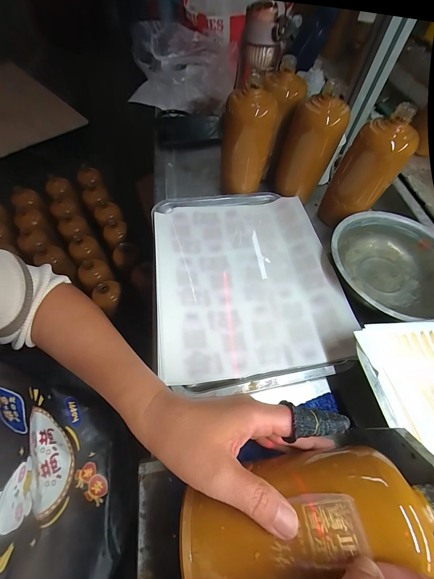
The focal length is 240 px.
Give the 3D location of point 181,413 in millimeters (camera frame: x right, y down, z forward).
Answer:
(-27, 95, 186)

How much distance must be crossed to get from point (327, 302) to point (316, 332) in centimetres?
5.0

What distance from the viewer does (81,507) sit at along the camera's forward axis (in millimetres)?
224

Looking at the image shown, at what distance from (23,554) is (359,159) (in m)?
0.572

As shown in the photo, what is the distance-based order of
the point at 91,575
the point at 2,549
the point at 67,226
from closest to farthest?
the point at 2,549 → the point at 91,575 → the point at 67,226

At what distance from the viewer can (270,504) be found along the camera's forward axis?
15.5 cm

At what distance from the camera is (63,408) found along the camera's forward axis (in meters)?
0.277

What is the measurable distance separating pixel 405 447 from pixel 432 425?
83 millimetres

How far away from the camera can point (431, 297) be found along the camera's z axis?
374 millimetres

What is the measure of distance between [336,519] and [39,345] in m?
0.308

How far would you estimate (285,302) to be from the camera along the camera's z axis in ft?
1.214

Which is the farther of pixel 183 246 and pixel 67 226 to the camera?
pixel 67 226

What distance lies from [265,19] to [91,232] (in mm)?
641

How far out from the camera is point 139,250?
2.258 feet

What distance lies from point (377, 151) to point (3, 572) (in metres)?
0.580

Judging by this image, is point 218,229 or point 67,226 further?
point 67,226

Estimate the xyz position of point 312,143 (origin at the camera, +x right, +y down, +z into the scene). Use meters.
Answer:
(0.158, -0.242, 0.402)

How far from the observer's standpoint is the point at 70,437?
0.262 m

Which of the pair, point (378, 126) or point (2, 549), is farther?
point (378, 126)

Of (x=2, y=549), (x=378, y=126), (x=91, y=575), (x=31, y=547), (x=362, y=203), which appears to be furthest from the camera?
(x=362, y=203)

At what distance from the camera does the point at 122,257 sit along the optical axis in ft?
2.276

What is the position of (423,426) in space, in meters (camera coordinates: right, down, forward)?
(0.218, 0.145, 0.256)

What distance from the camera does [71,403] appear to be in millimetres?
284
